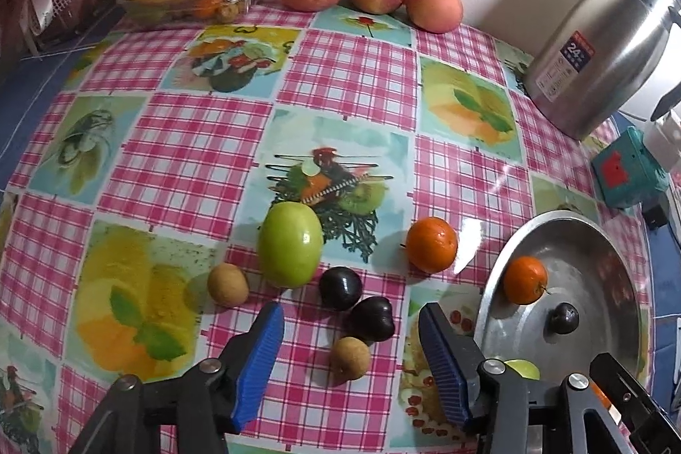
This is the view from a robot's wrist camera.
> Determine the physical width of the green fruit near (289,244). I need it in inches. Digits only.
1.4
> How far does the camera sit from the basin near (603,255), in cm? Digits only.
21.6
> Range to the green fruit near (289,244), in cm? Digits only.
16.1
